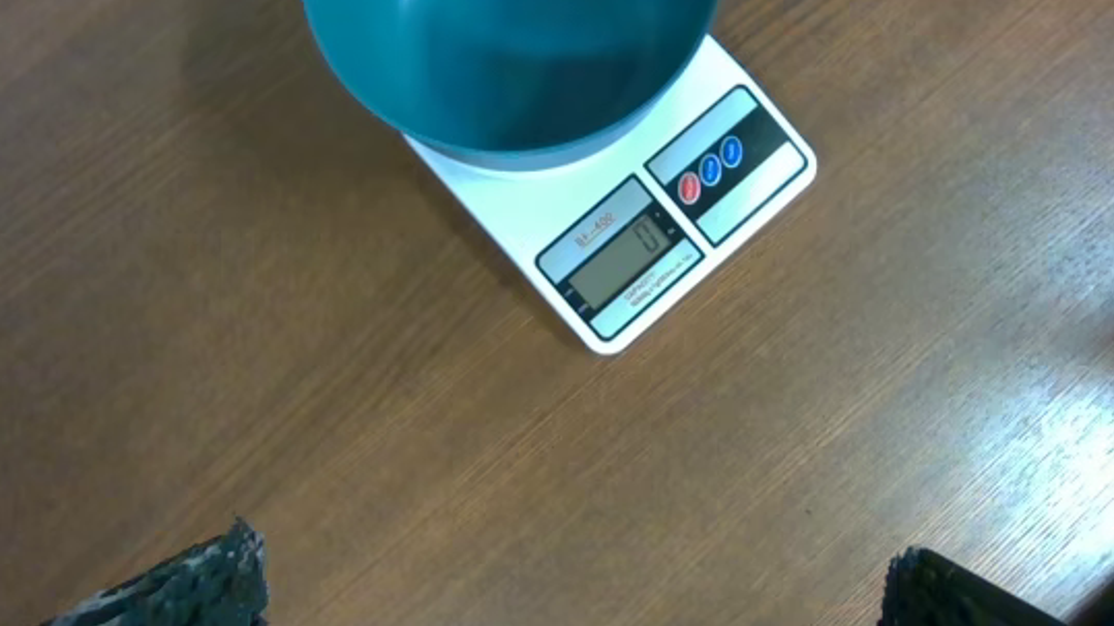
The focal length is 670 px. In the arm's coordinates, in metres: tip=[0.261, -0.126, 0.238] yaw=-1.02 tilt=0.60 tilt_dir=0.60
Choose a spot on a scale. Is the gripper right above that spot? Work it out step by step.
Scale: at (619, 226)
Going straight down, the gripper lands at: (597, 477)
Error right in the picture ≈ 0.010 m
Error up in the picture ≈ 0.124 m
Picture right, in the arm's axes = (cos(yaw), sin(yaw)) = (cos(-1.02), sin(-1.02)) = (0.523, -0.852)
Picture up, in the arm's axes = (-sin(yaw), cos(yaw)) = (0.852, 0.523)
Move = error right * picture right + error up * picture up = 0.010 * (0.523, -0.852) + 0.124 * (0.852, 0.523) = (0.111, 0.056) m
Target = tip + move = (0.261, -0.126) + (0.111, 0.056) = (0.372, -0.070) m
Length of the move = sqrt(0.111^2 + 0.056^2) = 0.124 m
Lined up (within 0.02 m)? 0.124 >= 0.02, so no
